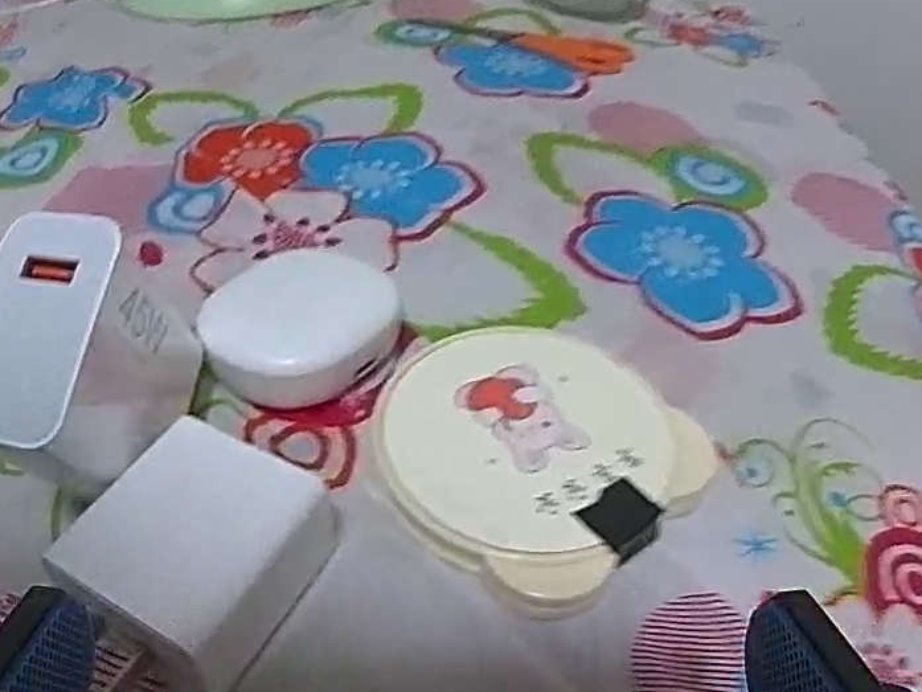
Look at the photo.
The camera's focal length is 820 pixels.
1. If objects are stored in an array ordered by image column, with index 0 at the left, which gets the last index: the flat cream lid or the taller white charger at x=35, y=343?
the flat cream lid
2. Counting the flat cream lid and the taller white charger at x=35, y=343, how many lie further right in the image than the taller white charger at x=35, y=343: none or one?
one
